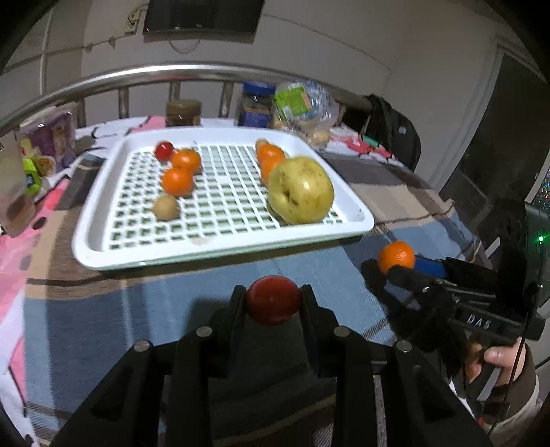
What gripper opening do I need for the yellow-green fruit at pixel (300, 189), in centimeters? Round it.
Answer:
About 6 centimetres across.
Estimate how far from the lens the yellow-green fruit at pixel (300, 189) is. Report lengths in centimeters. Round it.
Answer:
Somewhere near 18 centimetres.
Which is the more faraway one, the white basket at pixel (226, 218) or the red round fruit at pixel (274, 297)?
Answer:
the white basket
